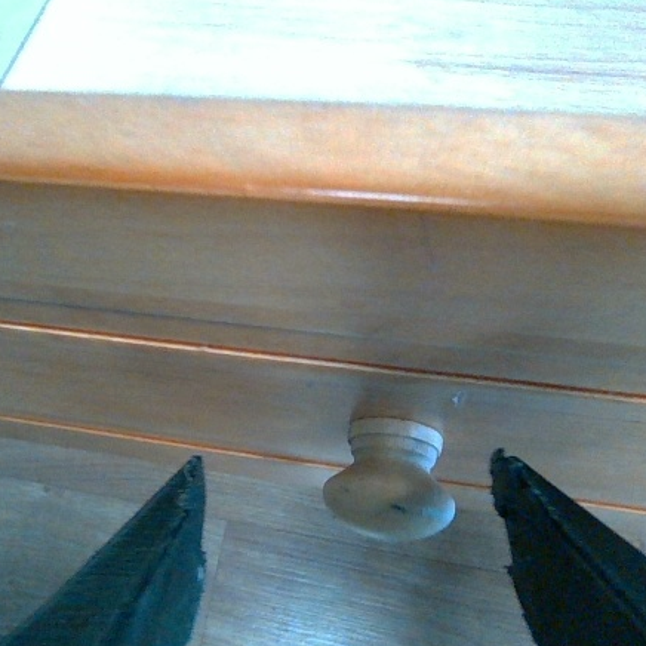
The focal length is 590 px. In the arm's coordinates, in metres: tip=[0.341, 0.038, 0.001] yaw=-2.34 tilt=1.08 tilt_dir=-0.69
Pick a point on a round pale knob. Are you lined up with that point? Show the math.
Round pale knob: pixel (393, 483)
Spot straight below the gripper: (345, 486)
Error right in the image ≈ 0.009 m
Error up in the image ≈ -0.001 m
Image right, in the arm's axes = (cos(yaw), sin(yaw)) = (cos(-2.34), sin(-2.34)) = (-0.696, -0.718)
Image up, in the arm's axes = (-sin(yaw), cos(yaw)) = (0.718, -0.696)
Move = error right × image right + error up × image up = 0.009 × (-0.696, -0.718) + (-0.001) × (0.718, -0.696) = (-0.007, -0.006) m
Goal = tip + move = (0.341, 0.038) + (-0.007, -0.006) = (0.334, 0.032) m
Distance to move = √((-0.007)² + (-0.006)²) = 0.009 m
Lined up (within 0.02 m)? 0.009 < 0.02, so yes
